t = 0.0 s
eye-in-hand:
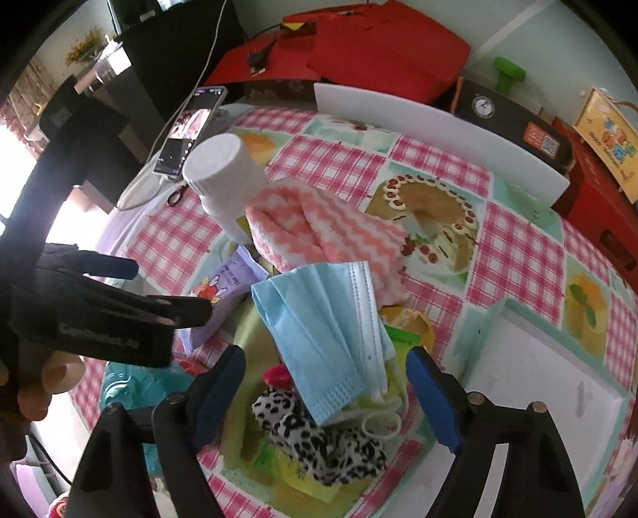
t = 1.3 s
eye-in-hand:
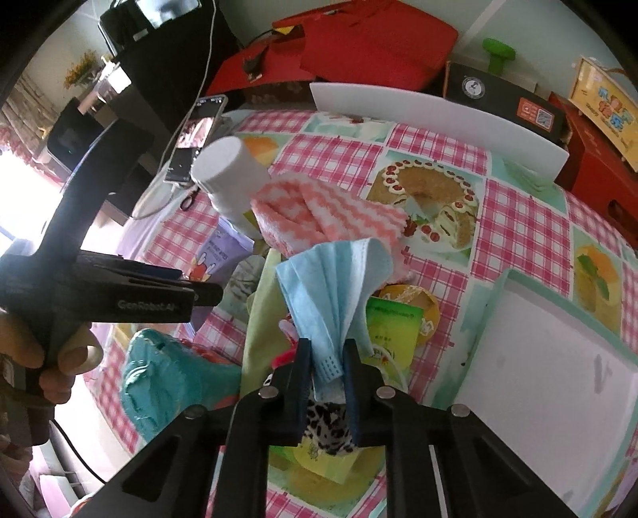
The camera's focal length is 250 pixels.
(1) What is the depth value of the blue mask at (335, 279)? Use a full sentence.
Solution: The camera depth at the blue mask at (335, 279) is 13.6 cm.
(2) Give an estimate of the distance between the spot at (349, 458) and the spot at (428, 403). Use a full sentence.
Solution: distance from the spot at (349, 458) to the spot at (428, 403) is roughly 7.3 cm
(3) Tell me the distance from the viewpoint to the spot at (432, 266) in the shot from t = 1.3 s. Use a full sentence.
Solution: From the look of it, the spot at (432, 266) in the shot from t = 1.3 s is 19.7 cm from the camera.
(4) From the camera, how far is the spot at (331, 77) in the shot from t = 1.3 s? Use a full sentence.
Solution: From where the picture was taken, the spot at (331, 77) in the shot from t = 1.3 s is about 28.3 cm away.
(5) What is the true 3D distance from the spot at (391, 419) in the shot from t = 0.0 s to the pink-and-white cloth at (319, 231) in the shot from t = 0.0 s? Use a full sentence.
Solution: As the crow flies, the spot at (391, 419) in the shot from t = 0.0 s to the pink-and-white cloth at (319, 231) in the shot from t = 0.0 s is 13.9 cm.
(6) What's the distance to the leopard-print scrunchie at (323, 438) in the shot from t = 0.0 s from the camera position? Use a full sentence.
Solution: Along the camera's viewing axis, the leopard-print scrunchie at (323, 438) in the shot from t = 0.0 s is 10.6 cm out.
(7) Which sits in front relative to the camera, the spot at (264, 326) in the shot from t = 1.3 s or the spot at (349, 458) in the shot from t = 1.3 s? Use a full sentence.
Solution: In the comparison between the spot at (264, 326) in the shot from t = 1.3 s and the spot at (349, 458) in the shot from t = 1.3 s, the closer to the camera is the spot at (349, 458) in the shot from t = 1.3 s.
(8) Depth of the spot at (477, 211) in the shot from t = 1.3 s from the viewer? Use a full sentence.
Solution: Looking through the camera, the spot at (477, 211) in the shot from t = 1.3 s is about 20.3 cm away.
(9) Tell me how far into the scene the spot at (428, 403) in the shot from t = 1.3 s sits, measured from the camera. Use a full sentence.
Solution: The z-distance from the camera to the spot at (428, 403) in the shot from t = 1.3 s is 16.0 cm.
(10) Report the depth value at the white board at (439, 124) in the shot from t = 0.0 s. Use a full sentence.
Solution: The distance between the lens and the white board at (439, 124) in the shot from t = 0.0 s is 24.9 cm.
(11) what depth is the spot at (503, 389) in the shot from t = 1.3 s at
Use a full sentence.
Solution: The spot at (503, 389) in the shot from t = 1.3 s lies at roughly 14.3 cm from the camera.
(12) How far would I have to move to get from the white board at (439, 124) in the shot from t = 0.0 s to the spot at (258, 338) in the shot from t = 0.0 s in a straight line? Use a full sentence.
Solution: The white board at (439, 124) in the shot from t = 0.0 s and the spot at (258, 338) in the shot from t = 0.0 s sit about 33.0 cm from each other.
